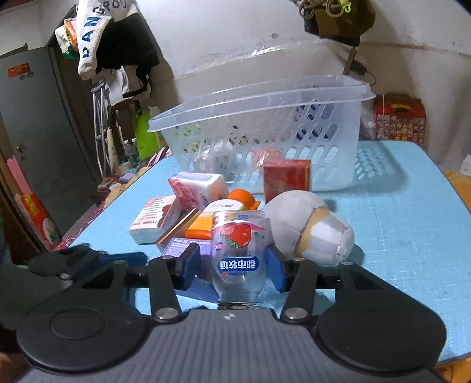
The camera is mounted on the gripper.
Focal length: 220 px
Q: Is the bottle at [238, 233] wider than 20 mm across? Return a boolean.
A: True
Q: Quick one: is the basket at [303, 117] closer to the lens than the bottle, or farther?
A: farther
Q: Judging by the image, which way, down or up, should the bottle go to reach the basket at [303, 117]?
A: up
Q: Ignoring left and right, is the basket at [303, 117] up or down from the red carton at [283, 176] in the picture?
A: up
